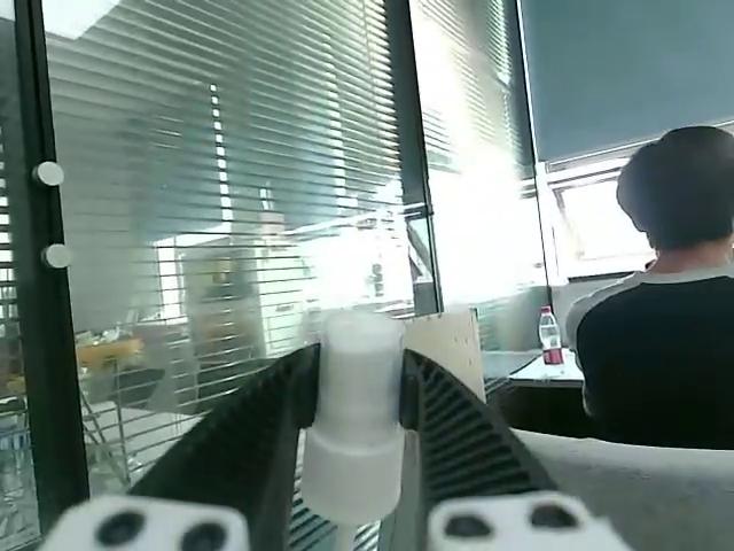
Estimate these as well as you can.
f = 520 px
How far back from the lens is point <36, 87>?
Its depth is about 62.2 centimetres.
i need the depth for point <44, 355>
Close to 62.8 centimetres.
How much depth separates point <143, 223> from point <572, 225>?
by 152.1 centimetres
